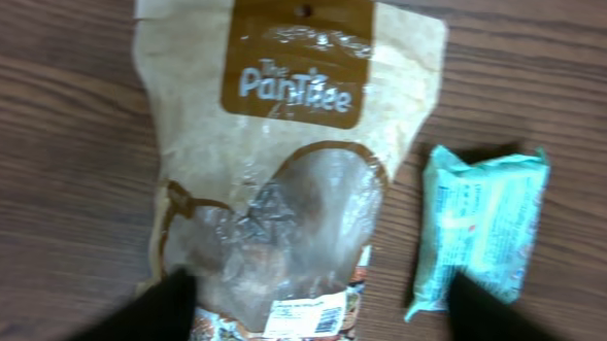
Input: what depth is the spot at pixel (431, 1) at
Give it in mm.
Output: Roughly 181 mm from the viewpoint.
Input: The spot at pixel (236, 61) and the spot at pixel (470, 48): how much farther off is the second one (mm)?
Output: 39 mm, approximately.
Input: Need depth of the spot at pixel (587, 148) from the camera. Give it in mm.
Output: Roughly 223 mm.
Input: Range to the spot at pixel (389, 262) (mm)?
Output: Maybe 233 mm.
